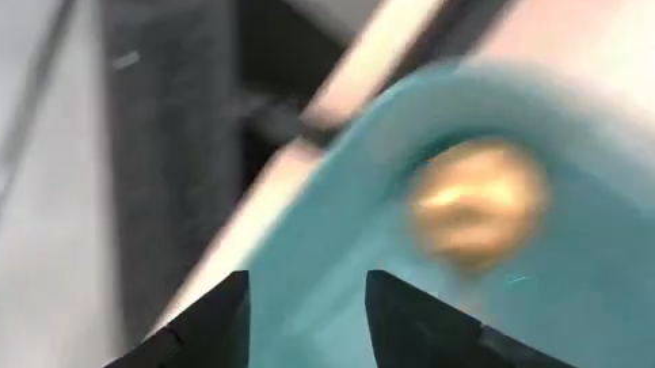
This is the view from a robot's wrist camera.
Operator: How far forward, along the gripper's axis, is the teal bin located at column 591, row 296 from the tips of the jaws, in centimetres? Roughly is fine.
Robot: Roughly 6 cm
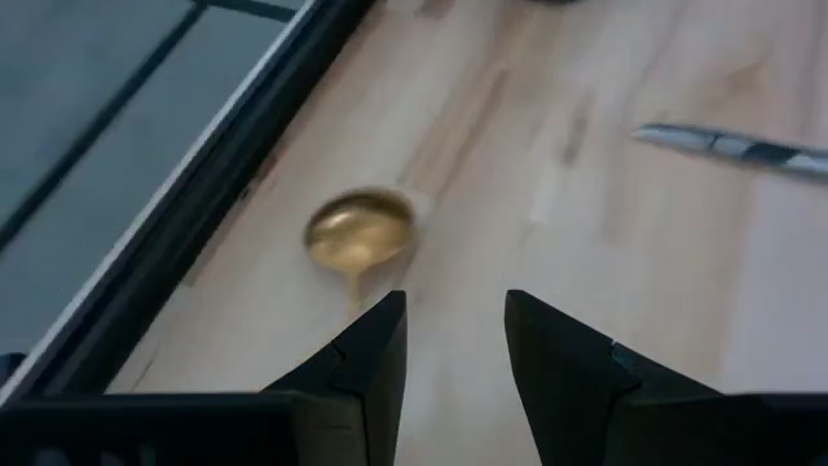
Operator: How far forward, along the gripper's axis, is the knife from the tips of the jaws, in centimetres? Roughly is fine.
Robot: Roughly 10 cm
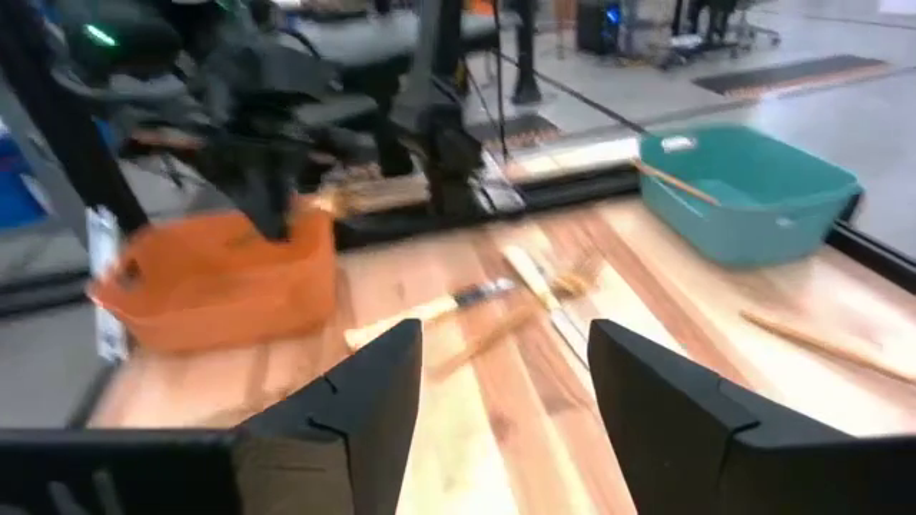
Operator: How far forward, along the gripper's axis, is the pale knife handle located at column 434, row 312 from the tips of the jaws, in centimetres? Roughly is fine.
Robot: Roughly 32 cm
